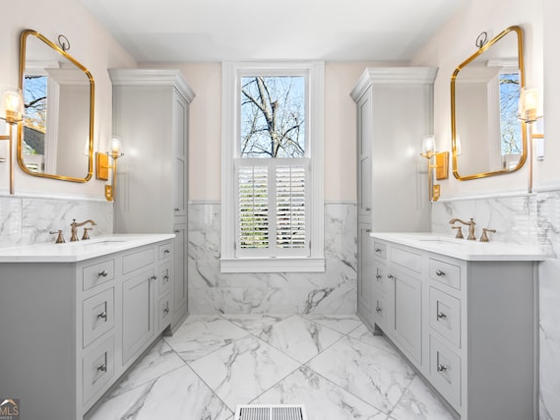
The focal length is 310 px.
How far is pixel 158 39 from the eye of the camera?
9.05 feet

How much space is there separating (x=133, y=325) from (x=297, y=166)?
2.05 metres

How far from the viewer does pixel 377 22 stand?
2556 millimetres

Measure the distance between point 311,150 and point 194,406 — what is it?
242 centimetres

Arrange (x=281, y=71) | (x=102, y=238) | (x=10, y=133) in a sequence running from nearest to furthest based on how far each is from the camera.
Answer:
1. (x=10, y=133)
2. (x=102, y=238)
3. (x=281, y=71)

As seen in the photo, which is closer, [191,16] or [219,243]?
[191,16]

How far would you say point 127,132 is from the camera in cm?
273

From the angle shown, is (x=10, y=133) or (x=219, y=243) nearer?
(x=10, y=133)

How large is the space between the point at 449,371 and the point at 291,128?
250cm

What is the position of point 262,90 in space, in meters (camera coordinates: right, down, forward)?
(-0.19, -1.29, 3.28)

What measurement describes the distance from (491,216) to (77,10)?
10.7 feet

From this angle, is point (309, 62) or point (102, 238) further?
point (309, 62)

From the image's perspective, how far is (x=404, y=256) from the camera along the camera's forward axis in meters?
2.10

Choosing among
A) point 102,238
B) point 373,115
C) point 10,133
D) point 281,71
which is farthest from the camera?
point 281,71

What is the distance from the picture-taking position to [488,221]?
6.73 ft

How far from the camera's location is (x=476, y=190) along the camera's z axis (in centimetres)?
219

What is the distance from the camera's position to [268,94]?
3.28m

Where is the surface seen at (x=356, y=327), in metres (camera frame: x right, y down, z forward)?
(0.70, 1.07, 2.82)

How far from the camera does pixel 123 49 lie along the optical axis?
2.90 m

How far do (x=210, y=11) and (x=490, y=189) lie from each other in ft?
7.93

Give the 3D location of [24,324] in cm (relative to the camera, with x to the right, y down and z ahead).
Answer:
(-117, 52, 137)

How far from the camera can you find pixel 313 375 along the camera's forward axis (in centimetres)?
198

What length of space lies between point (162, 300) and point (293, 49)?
8.42 feet
